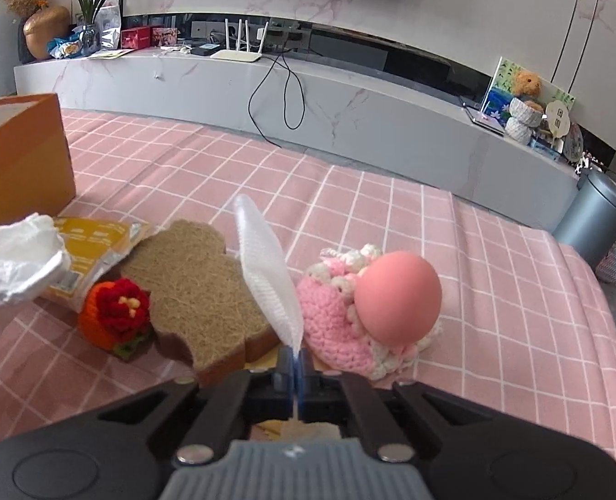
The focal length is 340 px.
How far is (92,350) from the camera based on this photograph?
0.18 m

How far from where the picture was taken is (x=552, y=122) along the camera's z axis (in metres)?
1.08

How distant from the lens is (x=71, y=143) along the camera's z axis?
0.38 meters

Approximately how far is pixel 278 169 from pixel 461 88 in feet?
4.13

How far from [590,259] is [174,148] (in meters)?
1.39

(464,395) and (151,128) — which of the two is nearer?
(464,395)

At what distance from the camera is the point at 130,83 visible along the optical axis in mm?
1332

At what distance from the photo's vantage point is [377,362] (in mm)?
190

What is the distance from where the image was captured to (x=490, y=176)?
1.18 metres

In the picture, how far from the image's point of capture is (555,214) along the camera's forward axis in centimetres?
116.1

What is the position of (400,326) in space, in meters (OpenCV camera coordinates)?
(0.051, 0.041, 0.178)

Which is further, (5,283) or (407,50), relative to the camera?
(407,50)

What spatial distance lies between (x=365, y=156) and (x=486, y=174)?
484 mm

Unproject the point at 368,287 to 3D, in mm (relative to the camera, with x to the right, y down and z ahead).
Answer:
(34, 21, 190)

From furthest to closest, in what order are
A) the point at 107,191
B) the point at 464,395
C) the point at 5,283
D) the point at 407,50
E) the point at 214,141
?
the point at 407,50
the point at 214,141
the point at 107,191
the point at 464,395
the point at 5,283

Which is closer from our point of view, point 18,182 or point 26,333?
point 26,333

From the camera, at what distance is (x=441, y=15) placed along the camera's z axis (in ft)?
3.49

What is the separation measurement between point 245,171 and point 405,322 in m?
0.26

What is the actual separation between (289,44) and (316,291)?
1.41 m

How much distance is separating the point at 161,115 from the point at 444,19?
1308 mm

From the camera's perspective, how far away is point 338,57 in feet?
4.32

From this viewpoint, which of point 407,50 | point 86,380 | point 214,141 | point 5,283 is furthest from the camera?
point 407,50

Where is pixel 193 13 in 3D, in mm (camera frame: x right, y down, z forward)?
(-539, -1159, 1303)
